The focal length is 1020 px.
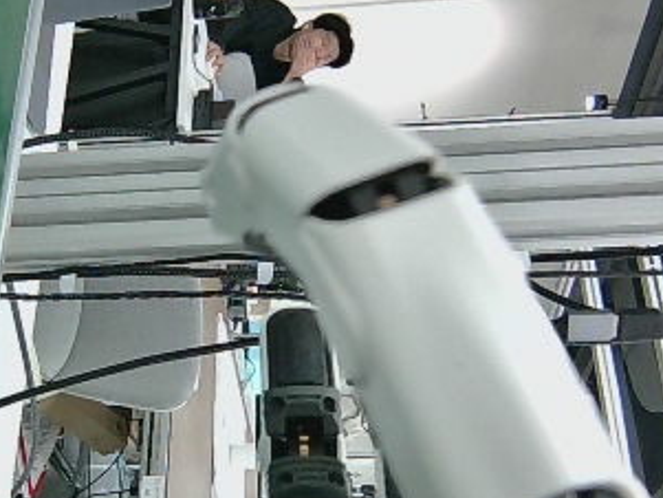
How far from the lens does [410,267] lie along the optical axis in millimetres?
136

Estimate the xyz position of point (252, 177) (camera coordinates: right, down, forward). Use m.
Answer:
(-0.012, -0.011, 0.156)

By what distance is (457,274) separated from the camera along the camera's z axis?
132 millimetres

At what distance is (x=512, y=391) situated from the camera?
10.8 cm

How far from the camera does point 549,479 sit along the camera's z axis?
10.2 centimetres

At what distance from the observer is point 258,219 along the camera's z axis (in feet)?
0.513

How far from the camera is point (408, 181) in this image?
15.0cm

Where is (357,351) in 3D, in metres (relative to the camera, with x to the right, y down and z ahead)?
(0.003, 0.014, 0.136)

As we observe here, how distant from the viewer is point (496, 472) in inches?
4.07

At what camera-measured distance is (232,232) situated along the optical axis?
169 millimetres

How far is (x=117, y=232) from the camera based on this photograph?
1.689 ft

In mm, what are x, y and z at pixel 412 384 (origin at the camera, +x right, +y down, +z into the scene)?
(10, 16, 122)
